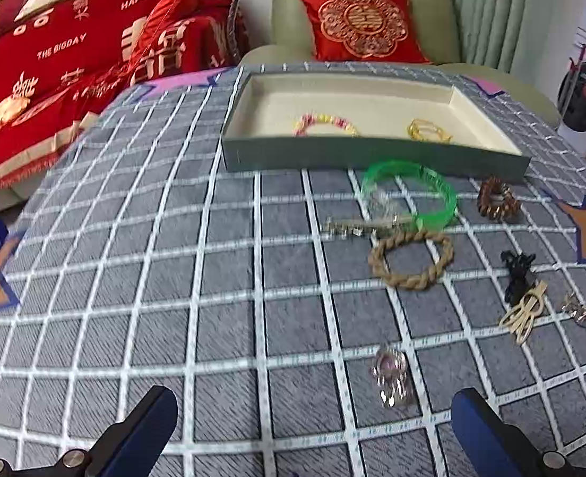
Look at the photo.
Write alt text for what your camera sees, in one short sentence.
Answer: Hair ties, bracelets and small trinkets lie on a checked cloth near a shallow tray.
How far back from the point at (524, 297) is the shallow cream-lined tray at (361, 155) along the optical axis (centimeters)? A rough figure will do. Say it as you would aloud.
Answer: Nine centimetres
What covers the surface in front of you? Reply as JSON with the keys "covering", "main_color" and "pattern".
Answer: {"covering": "cloth", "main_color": "grey", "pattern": "white grid lines"}
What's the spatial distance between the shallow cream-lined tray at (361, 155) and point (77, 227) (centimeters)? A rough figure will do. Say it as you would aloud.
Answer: Twenty-five centimetres
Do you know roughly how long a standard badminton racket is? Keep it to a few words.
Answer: About 67 centimetres
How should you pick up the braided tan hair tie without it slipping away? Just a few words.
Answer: Pinch one side of the loop gently
